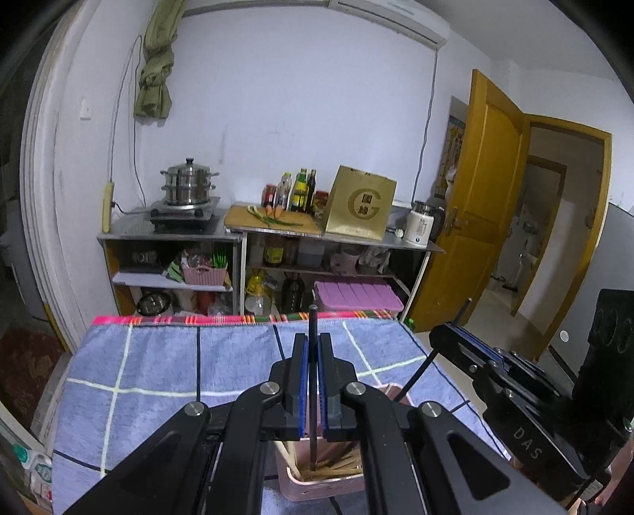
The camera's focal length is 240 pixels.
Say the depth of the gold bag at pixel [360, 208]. about 108.5 centimetres
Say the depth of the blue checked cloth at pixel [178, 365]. about 37.0 centimetres
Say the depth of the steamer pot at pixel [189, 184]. about 97.9 centimetres
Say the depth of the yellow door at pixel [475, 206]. about 129.4 centimetres
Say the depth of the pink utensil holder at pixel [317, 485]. about 18.1 centimetres
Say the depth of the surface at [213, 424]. about 6.1 centimetres
